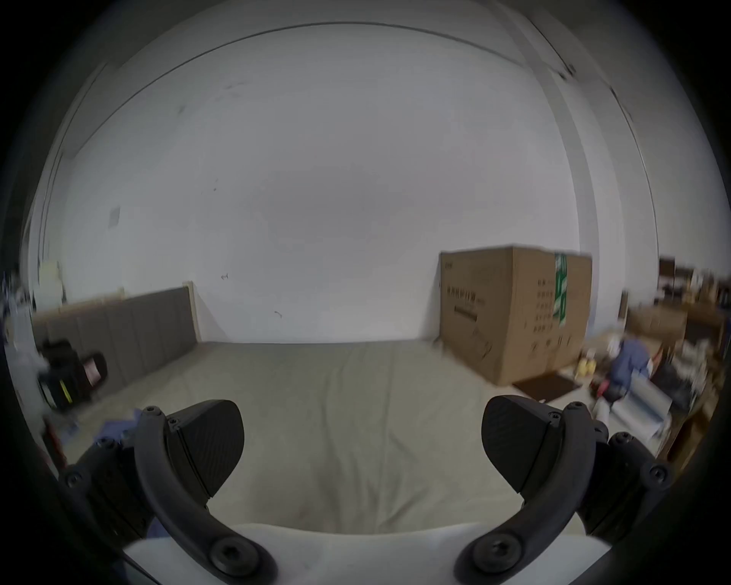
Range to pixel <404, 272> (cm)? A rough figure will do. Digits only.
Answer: 116
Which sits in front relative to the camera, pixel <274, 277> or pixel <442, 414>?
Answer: pixel <442, 414>
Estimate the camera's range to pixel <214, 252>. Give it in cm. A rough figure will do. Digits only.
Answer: 106
